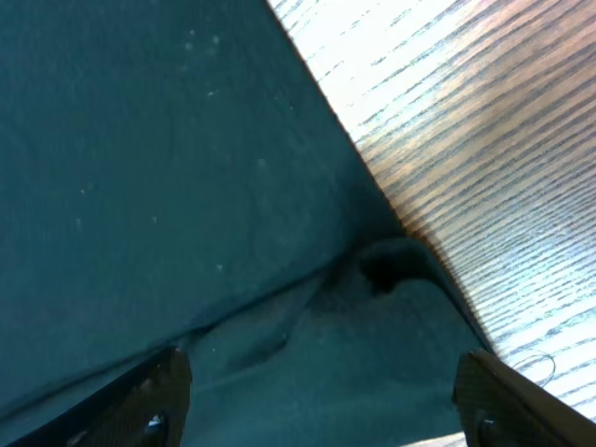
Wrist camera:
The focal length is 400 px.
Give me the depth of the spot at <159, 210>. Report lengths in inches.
approx. 8.8 in
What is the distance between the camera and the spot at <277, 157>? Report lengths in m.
approx. 0.191 m
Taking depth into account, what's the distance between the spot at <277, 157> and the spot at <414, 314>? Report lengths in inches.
approx. 4.0 in
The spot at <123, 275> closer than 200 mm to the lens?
nope
